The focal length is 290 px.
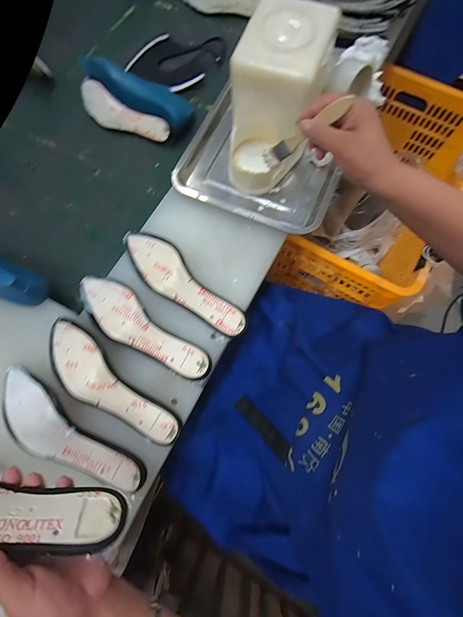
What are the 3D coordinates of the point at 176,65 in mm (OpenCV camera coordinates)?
(-136, -603, 717)

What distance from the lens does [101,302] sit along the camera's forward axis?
18.89 inches

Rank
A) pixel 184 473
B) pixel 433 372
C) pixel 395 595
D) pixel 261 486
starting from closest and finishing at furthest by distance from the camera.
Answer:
1. pixel 395 595
2. pixel 433 372
3. pixel 261 486
4. pixel 184 473

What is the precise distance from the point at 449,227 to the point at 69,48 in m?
0.97

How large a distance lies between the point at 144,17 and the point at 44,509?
1130 millimetres

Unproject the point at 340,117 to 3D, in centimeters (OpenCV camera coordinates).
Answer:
(12.7, -22.2, 33.5)

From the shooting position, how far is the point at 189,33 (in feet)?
2.54

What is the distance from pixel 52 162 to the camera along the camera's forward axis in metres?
0.66

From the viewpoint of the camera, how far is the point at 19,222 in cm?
60.2

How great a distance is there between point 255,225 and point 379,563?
0.47 meters

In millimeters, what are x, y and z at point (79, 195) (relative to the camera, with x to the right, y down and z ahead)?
(-327, -244, 621)

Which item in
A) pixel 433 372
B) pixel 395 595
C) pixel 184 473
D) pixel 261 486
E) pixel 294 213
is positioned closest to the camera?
pixel 395 595

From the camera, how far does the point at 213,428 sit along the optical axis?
19.68 inches

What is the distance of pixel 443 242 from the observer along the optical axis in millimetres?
358

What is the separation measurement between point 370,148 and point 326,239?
545 mm

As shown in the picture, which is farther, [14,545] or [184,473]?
[184,473]

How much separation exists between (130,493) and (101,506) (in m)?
0.13

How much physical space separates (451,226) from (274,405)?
13.05 inches

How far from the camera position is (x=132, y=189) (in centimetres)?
62.3

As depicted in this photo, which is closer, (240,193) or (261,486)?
(261,486)

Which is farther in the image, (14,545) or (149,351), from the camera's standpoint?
(149,351)

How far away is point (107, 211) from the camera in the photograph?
23.65 inches

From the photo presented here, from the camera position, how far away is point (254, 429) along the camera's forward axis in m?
0.46
